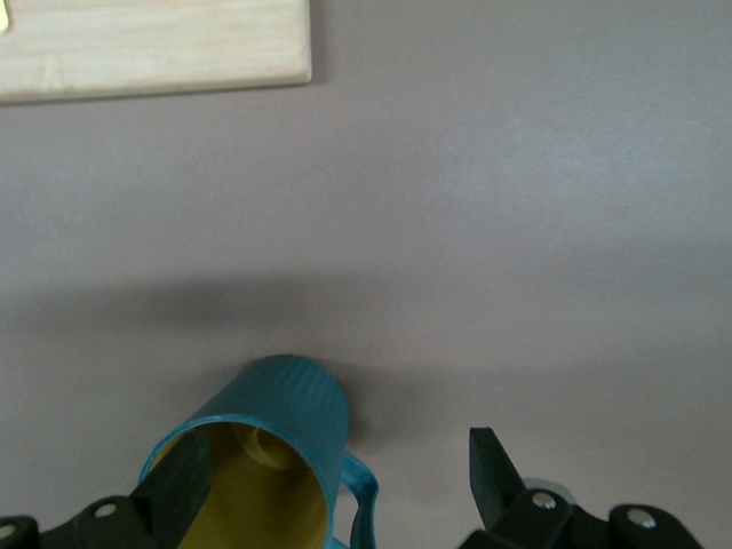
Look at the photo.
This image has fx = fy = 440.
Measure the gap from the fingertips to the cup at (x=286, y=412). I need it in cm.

It measures 3.6 cm.

